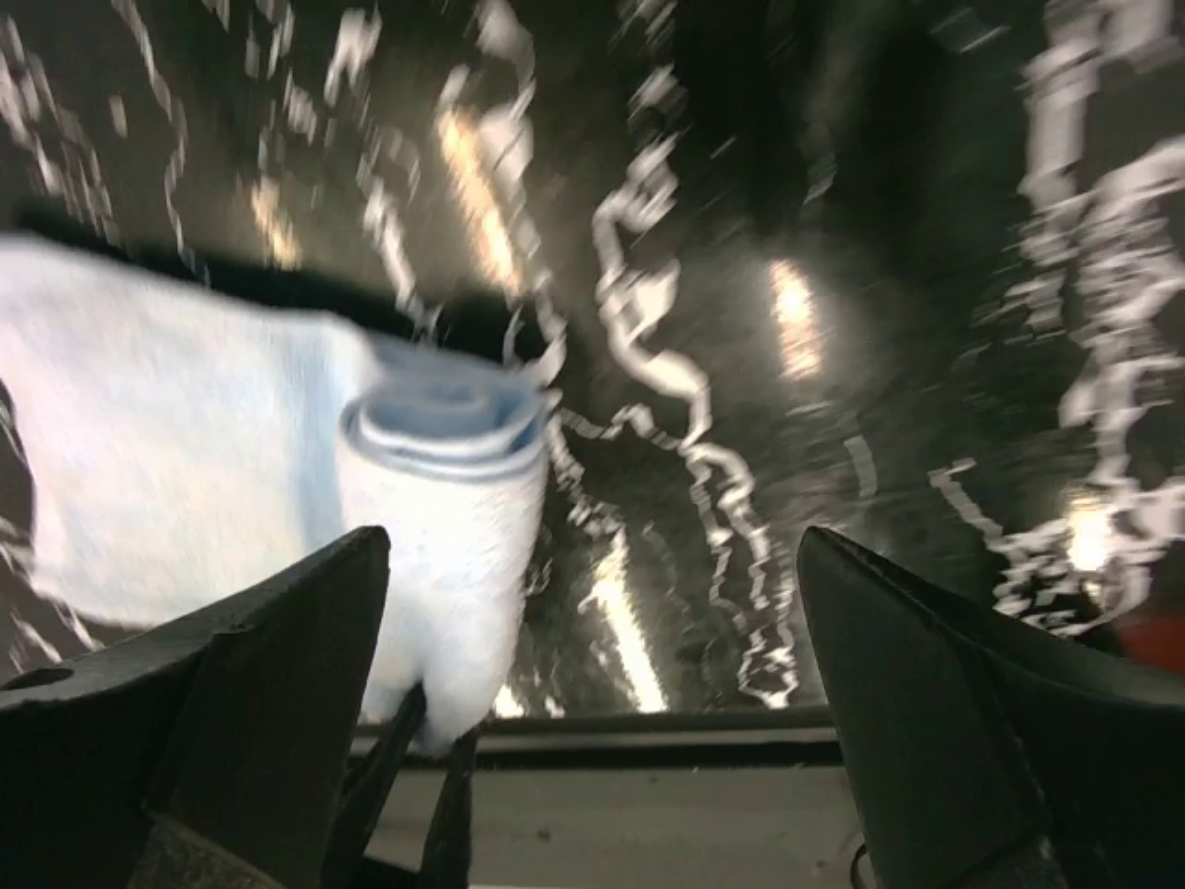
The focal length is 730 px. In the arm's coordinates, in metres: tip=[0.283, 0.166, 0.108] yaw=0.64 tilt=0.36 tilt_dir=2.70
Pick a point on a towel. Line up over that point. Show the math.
Towel: at (208, 434)
Spot straight below the gripper: (649, 345)
Error right in the image ≈ -0.160 m
Error up in the image ≈ -0.038 m
Image right, in the arm's axes = (cos(yaw), sin(yaw)) = (cos(0.64), sin(0.64)) = (0.802, 0.597)
Image up, in the arm's axes = (-sin(yaw), cos(yaw)) = (-0.597, 0.802)
Move = error right × image right + error up × image up = -0.160 × (0.802, 0.597) + (-0.038) × (-0.597, 0.802) = (-0.106, -0.126) m
Goal = tip + move = (0.283, 0.166) + (-0.106, -0.126) = (0.177, 0.040) m
Distance to move = √((-0.106)² + (-0.126)²) = 0.165 m
Lined up to begin with (within 0.02 m)? 0.165 ≥ 0.02, so no
